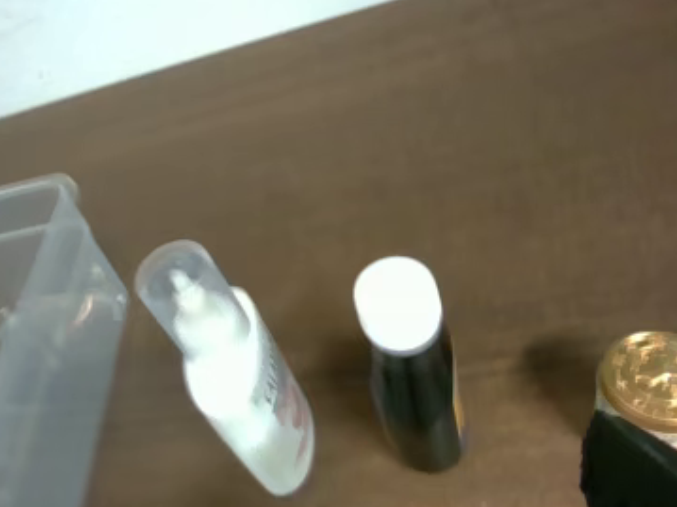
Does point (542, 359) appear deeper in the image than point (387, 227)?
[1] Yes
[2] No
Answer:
[2]
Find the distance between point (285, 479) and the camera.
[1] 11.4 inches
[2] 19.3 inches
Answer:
[1]
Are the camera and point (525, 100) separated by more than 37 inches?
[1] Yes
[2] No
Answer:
[2]
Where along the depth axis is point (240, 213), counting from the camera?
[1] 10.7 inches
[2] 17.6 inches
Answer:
[2]
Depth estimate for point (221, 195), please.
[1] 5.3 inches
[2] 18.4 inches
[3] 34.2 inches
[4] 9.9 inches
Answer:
[2]
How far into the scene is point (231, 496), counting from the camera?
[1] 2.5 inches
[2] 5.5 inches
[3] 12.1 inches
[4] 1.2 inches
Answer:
[3]
